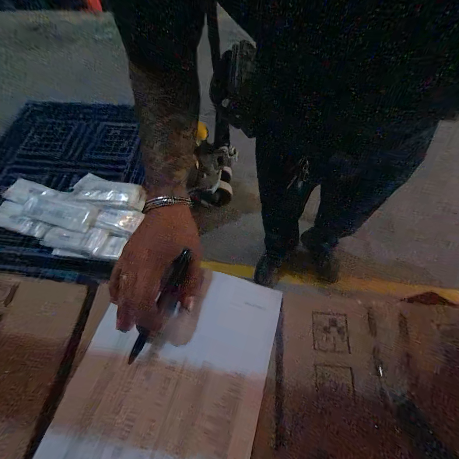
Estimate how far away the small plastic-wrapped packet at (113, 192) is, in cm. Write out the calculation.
Opposite edges: (74, 185), (145, 200)
Physical span ~ 36.7 cm
Apparent span = sqrt((145 - 74)**2 + (200 - 185)**2) = 73 px
Focal length ~ 240 px
Distance from the camera = focal length * physical span / apparent span = 240 * 36.7 / 73 = 120.7 cm
